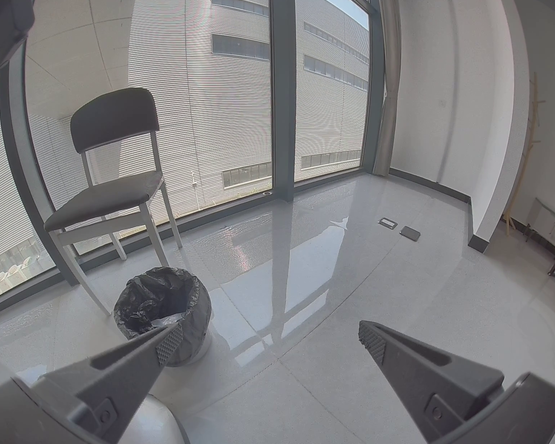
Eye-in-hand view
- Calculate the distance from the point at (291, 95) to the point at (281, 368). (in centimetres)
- 140.4 centimeters
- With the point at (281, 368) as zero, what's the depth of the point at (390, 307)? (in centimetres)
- 16.3 centimeters
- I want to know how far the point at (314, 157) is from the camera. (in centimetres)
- 172.0 centimeters
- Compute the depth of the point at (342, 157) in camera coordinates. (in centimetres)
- 201.5 centimeters
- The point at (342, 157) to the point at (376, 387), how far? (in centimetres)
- 207.3 centimeters
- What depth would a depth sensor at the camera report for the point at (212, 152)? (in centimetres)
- 109.3 centimeters
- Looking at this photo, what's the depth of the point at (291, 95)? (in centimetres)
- 108.1 centimeters
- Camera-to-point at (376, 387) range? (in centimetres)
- 39.0 centimeters
